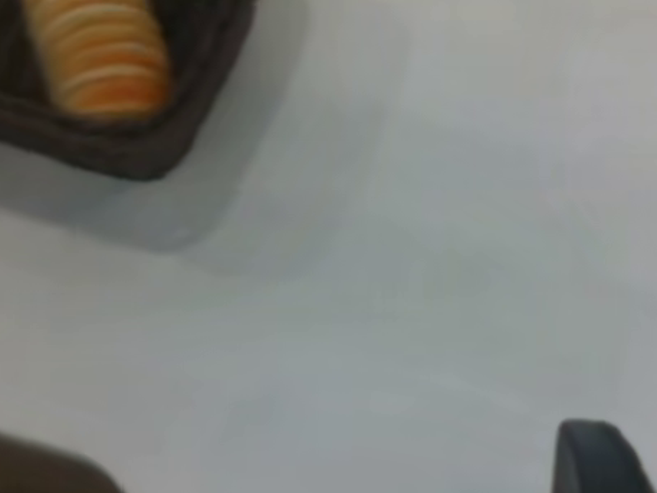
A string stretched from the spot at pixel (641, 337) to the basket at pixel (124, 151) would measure 27.2 centimetres.
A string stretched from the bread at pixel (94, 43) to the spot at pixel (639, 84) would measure 31.0 centimetres.
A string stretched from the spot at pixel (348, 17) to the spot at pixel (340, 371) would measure 22.7 centimetres.
